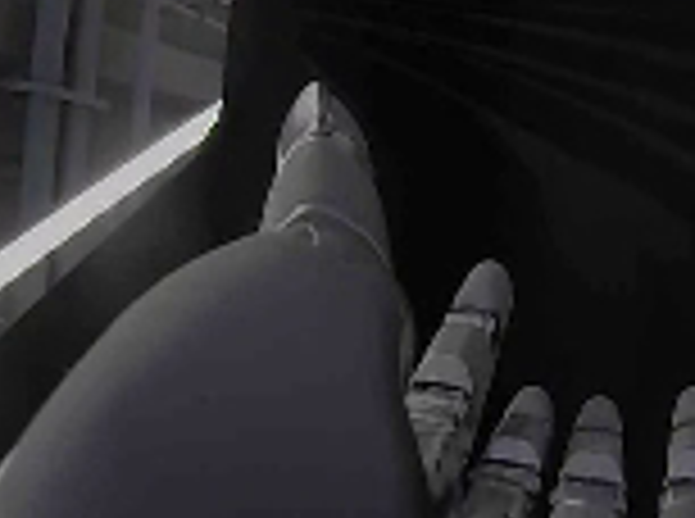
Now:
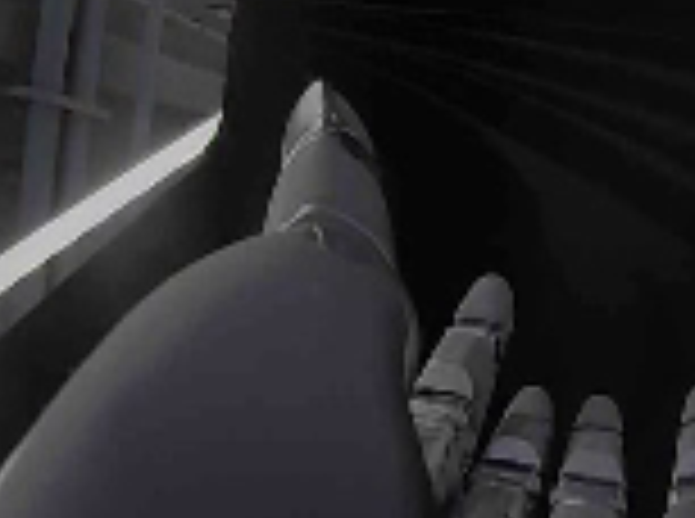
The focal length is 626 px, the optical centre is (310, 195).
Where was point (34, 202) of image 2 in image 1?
[34, 194]
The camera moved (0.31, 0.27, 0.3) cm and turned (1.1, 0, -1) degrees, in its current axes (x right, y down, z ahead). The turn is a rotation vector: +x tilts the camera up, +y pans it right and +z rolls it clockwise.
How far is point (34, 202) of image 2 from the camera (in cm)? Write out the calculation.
Match in image 1: (34, 194)
Lens distortion: too large to triangulate
Depth: about 213.7 cm
